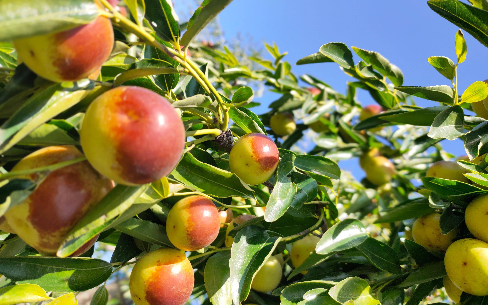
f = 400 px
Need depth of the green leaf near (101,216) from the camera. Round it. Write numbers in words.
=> fourteen centimetres
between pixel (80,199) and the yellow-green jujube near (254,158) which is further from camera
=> the yellow-green jujube near (254,158)
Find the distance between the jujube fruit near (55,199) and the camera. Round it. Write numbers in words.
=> fourteen centimetres
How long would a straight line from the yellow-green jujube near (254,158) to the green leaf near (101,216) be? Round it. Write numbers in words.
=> eight centimetres
